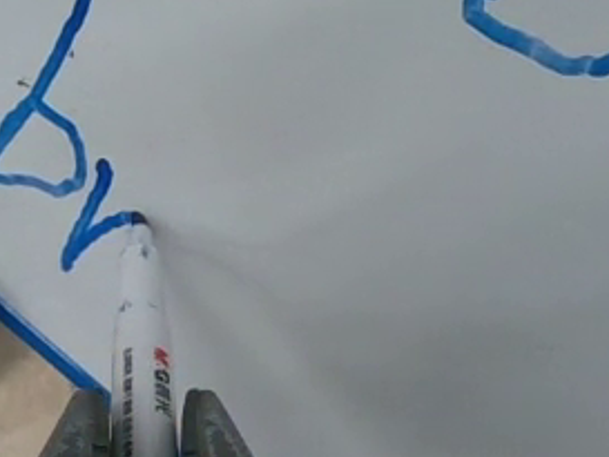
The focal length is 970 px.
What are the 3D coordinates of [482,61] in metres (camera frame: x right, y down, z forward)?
(0.026, -0.025, 0.152)

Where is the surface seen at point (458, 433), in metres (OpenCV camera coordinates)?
(0.029, 0.040, 0.188)

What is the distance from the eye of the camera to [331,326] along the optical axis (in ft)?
0.618

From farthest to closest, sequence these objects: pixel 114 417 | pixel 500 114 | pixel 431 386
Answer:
pixel 431 386 > pixel 500 114 > pixel 114 417

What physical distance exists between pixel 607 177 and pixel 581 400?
4.3 cm

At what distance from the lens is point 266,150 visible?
0.574ft

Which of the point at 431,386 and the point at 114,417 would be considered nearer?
the point at 114,417

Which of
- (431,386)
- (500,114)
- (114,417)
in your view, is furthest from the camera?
(431,386)

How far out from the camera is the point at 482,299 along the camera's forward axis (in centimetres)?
17.2

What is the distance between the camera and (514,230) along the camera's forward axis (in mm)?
163

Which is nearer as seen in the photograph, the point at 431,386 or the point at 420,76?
the point at 420,76

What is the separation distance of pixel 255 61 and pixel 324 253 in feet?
0.124

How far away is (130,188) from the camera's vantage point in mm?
193

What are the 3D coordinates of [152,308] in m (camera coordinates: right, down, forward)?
(-0.026, 0.014, 0.160)

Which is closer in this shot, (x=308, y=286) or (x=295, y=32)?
(x=295, y=32)

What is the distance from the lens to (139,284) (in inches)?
6.53

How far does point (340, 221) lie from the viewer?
176 millimetres

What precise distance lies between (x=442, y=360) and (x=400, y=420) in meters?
0.019

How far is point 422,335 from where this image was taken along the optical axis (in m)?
0.181

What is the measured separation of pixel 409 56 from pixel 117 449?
80 millimetres

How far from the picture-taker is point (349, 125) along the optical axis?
166 millimetres

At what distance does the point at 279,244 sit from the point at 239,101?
2.9 centimetres

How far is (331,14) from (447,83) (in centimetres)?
2.2
